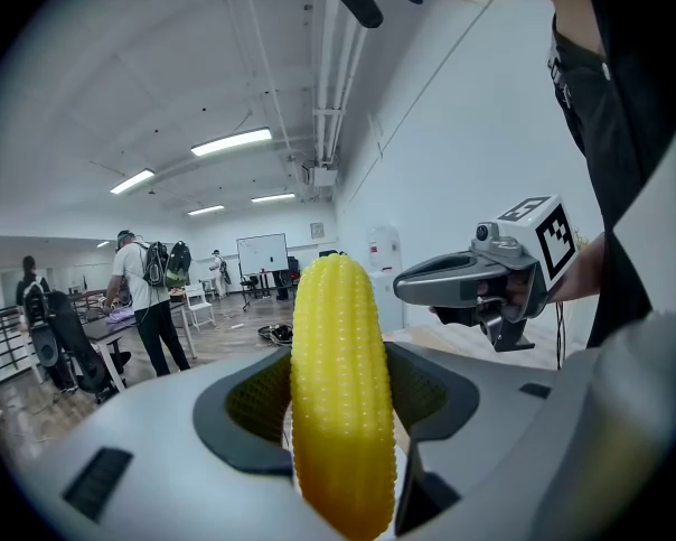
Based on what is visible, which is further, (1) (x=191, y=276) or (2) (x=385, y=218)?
(1) (x=191, y=276)

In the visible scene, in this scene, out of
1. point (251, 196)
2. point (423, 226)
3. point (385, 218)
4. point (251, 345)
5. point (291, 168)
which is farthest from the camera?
point (251, 196)

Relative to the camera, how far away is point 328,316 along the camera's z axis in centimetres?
7.9

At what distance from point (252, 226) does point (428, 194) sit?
17.247 feet

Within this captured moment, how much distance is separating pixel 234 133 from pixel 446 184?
3031mm

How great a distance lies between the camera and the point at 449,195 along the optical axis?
2.768ft

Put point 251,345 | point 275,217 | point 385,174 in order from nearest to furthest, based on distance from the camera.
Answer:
point 385,174 < point 251,345 < point 275,217

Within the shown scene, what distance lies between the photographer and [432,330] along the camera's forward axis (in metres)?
0.655

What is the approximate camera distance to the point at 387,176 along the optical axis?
56.95 inches

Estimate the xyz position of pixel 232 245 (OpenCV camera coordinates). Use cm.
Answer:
(-342.7, -78.9, 491.3)

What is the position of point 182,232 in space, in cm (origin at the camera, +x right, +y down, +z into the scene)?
(-480.7, -116.0, 405.9)

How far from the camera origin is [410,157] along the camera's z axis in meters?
1.069

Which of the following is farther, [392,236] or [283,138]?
[283,138]

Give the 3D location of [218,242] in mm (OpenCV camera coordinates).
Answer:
(-3889, -901, 4793)

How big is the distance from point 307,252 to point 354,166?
342.7cm

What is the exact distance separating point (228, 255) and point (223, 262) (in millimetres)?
289

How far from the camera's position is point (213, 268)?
467.0 cm

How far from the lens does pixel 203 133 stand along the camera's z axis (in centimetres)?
179.3

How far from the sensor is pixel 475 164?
61.4 cm

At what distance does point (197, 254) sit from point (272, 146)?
14.440 feet

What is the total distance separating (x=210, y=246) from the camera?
4736 mm

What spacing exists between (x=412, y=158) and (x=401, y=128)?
0.284 m
